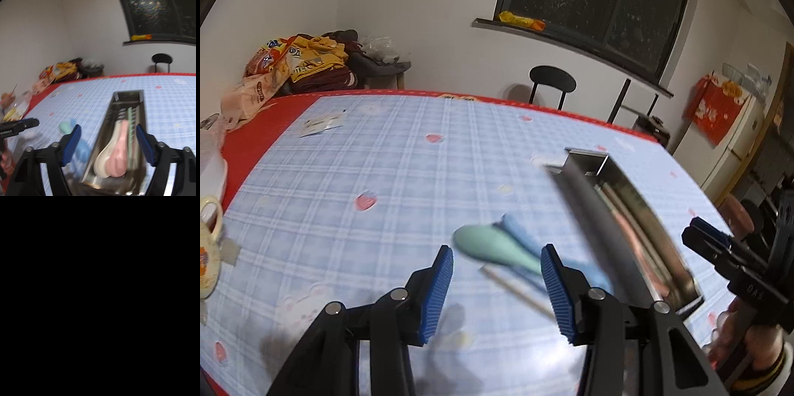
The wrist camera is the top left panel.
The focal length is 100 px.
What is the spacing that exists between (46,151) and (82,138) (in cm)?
18.3

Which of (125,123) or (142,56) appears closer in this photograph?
(125,123)

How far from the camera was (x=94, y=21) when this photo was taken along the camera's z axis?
1.010m

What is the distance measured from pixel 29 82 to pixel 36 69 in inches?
6.49

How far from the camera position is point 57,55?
1093mm

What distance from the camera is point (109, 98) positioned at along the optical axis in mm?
371

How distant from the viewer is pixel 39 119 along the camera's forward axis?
1.241 feet

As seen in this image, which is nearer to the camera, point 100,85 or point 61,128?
point 61,128

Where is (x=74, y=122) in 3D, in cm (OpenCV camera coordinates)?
(-7.4, 7.3, 28.4)

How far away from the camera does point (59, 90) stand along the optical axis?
62.2 centimetres

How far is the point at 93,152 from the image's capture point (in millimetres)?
151

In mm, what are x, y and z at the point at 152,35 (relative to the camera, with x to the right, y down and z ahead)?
(672, -816, 918)

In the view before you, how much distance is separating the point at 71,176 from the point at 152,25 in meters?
1.507

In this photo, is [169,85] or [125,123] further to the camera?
[169,85]

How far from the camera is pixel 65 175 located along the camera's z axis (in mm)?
151

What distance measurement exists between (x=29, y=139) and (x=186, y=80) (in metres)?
0.718

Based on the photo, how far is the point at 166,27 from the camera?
0.776 metres

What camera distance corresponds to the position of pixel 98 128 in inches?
10.10

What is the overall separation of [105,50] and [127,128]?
3.979 ft

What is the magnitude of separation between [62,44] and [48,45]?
266 mm

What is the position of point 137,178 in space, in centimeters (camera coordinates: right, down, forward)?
(5.9, 13.1, 10.7)

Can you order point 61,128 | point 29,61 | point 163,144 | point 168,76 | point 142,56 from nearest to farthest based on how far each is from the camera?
point 163,144, point 61,128, point 168,76, point 29,61, point 142,56

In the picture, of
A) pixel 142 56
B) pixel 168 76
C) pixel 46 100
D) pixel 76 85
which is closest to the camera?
pixel 168 76
